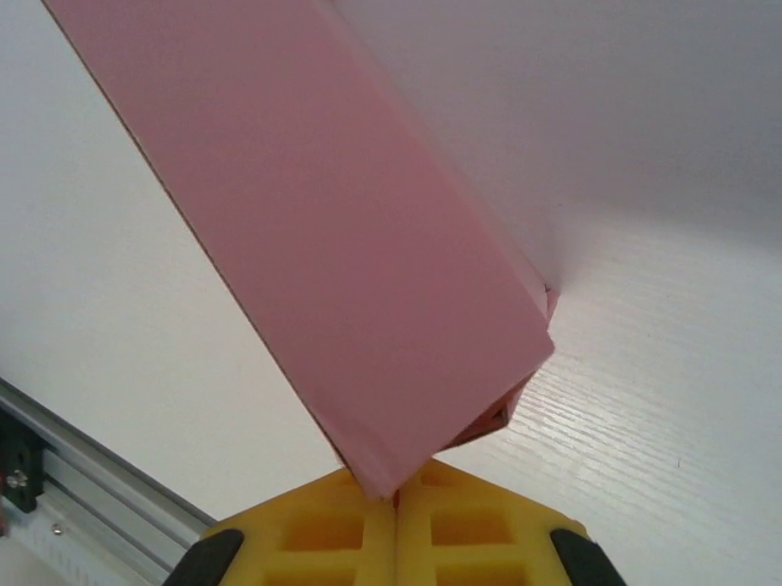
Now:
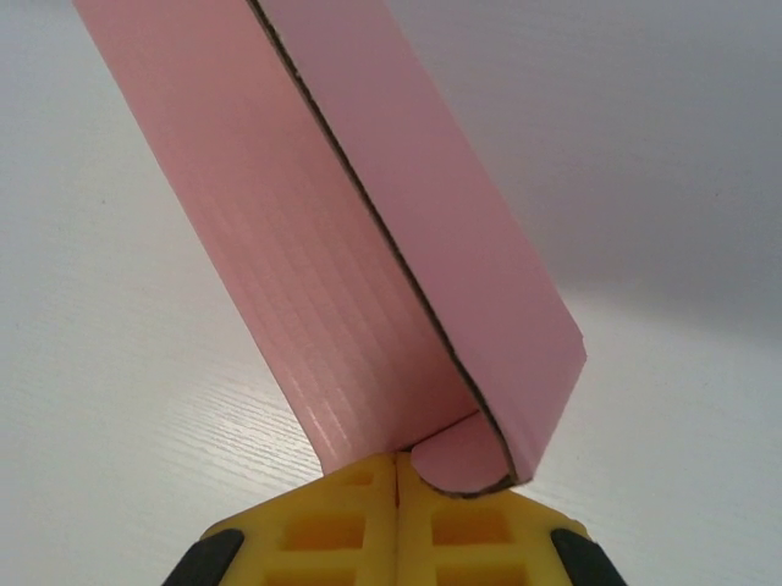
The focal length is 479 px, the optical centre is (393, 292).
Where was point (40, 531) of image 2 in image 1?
[163, 373]
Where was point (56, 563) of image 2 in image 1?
[176, 399]
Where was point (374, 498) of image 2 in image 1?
on the gripper
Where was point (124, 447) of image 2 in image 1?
[216, 305]
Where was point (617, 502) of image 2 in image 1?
[693, 379]
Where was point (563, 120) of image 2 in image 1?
out of view
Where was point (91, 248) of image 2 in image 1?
hidden
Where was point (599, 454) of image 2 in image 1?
[675, 326]
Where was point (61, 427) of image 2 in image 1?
[170, 287]
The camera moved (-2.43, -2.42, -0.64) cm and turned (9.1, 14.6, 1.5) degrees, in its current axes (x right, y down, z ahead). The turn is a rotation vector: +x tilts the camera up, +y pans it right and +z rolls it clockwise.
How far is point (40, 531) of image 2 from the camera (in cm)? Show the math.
Same point in image 1: (163, 373)
Lens distortion: small
Corrected for the turn = (163, 373) rotated by (-9.1, -14.6, -1.5) degrees = (-25, 487)
Parallax in x = -25 - 40 = -65 px
Pixels from centre = -25 - 393 = -418 px
Depth = (focal length * move right - pixels from centre * move ahead) / parallax = (479 * (-2.43) - (-418) * (-0.64)) / (-65) = (-1163.97 - 267.52) / (-65) = -1431.49 / (-65) = 22.0 cm
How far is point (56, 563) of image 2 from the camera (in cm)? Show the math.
Same point in image 1: (176, 399)
Lens distortion: small
Corrected for the turn = (176, 399) rotated by (-9.1, -14.6, -1.5) degrees = (-9, 519)
Parallax in x = -9 - 56 = -65 px
Pixels from centre = -9 - 393 = -402 px
Depth = (focal length * move right - pixels from centre * move ahead) / parallax = (479 * (-2.43) - (-402) * (-0.64)) / (-65) = (-1163.97 - 257.28) / (-65) = -1421.25 / (-65) = 21.9 cm
